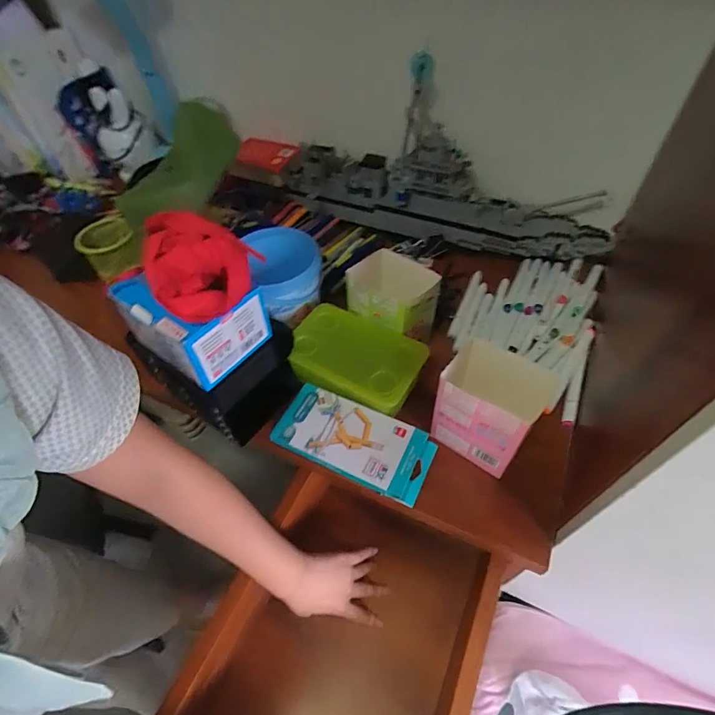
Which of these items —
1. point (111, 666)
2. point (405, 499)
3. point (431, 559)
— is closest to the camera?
point (405, 499)

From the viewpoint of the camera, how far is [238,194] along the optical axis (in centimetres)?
87.5

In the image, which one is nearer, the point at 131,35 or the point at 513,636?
the point at 513,636

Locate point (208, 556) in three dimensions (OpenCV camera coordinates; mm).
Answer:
(-434, 582, 1187)

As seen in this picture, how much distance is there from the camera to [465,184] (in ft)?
2.185

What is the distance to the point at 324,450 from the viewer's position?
18.20 inches

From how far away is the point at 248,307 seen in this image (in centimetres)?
45.9

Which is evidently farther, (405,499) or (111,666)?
(111,666)

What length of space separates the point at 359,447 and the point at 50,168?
3.256ft

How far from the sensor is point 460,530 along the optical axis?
0.452 metres

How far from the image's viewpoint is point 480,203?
0.692 metres

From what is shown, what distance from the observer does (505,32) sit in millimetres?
598

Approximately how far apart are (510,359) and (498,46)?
1.803ft

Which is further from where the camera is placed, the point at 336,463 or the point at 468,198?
the point at 468,198

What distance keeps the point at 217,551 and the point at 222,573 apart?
0.893 m

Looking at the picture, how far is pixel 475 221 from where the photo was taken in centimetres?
70.9

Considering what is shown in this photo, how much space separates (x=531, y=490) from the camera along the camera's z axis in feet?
1.547

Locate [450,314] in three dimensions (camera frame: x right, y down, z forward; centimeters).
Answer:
(14.6, -6.8, 64.2)

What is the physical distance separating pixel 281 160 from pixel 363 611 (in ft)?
2.596

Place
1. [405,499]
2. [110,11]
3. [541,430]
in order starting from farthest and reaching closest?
[110,11], [541,430], [405,499]

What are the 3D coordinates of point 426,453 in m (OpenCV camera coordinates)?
(0.080, 0.111, 0.471)

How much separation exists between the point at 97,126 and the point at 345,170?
1.925ft
